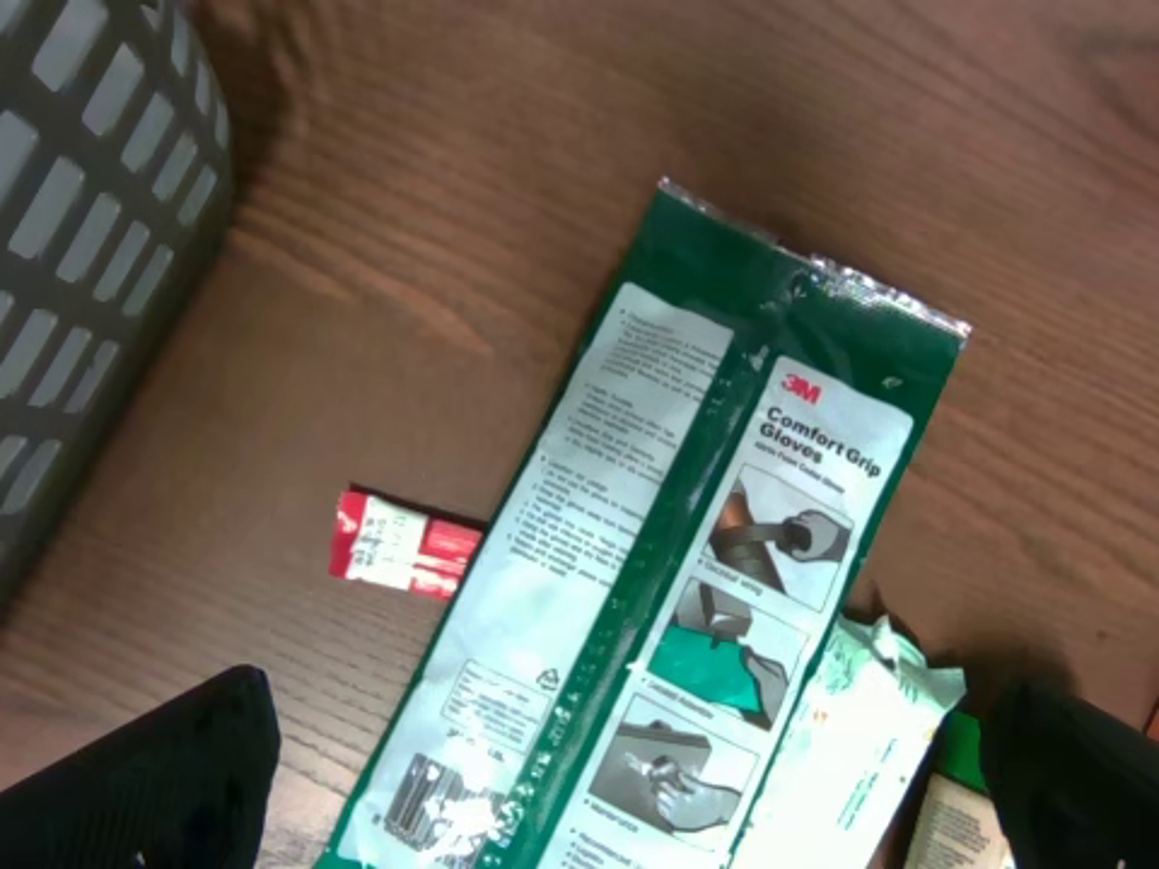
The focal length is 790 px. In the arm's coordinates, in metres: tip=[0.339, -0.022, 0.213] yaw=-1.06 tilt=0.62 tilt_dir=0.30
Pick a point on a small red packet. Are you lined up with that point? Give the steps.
Small red packet: at (406, 546)
Where the gripper would land if it went straight down: (540, 607)
Gap right in the picture: about -0.052 m
Gap up in the picture: about 0.022 m
Picture right, in the arm's axes = (cos(yaw), sin(yaw)) = (cos(-1.06), sin(-1.06)) = (0.489, -0.872)
Picture up, in the arm's axes = (-sin(yaw), cos(yaw)) = (0.872, 0.489)
Move = gap right * picture right + gap up * picture up = -0.052 * (0.489, -0.872) + 0.022 * (0.872, 0.489) = (-0.006, 0.056) m
Target = tip + move = (0.339, -0.022) + (-0.006, 0.056) = (0.333, 0.034) m
Distance to move = sqrt((-0.006)^2 + 0.056^2) = 0.056 m
Lined up (within 0.02 m)? 0.056 >= 0.02, so no
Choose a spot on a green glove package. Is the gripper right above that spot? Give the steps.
Green glove package: at (583, 737)
Where the gripper would land if it went straight down: (540, 607)
Gap right in the picture: about 0.017 m
Gap up in the picture: about -0.046 m
Picture right, in the arm's axes = (cos(yaw), sin(yaw)) = (cos(-1.06), sin(-1.06)) = (0.489, -0.872)
Picture up, in the arm's axes = (-sin(yaw), cos(yaw)) = (0.872, 0.489)
Move = gap right * picture right + gap up * picture up = 0.017 * (0.489, -0.872) + (-0.046) * (0.872, 0.489) = (-0.032, -0.037) m
Target = tip + move = (0.339, -0.022) + (-0.032, -0.037) = (0.307, -0.059) m
Distance to move = sqrt((-0.032)^2 + (-0.037)^2) = 0.049 m
Lined up (within 0.02 m)? 0.049 >= 0.02, so no
